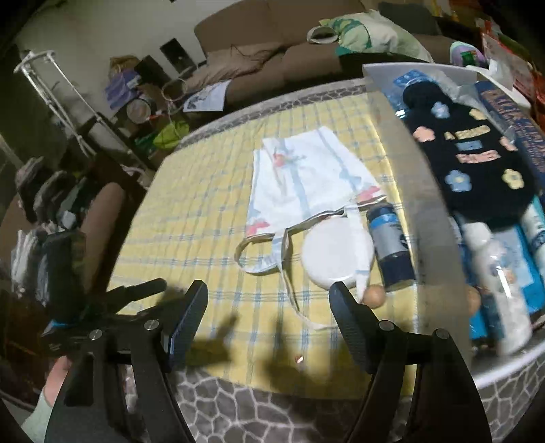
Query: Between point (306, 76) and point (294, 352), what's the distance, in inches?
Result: The distance is about 40.6 in.
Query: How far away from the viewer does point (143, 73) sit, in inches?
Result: Somewhere near 46.1 in.
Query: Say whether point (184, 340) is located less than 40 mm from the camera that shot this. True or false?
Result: False
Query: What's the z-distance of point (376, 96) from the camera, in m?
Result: Maybe 0.213 m.
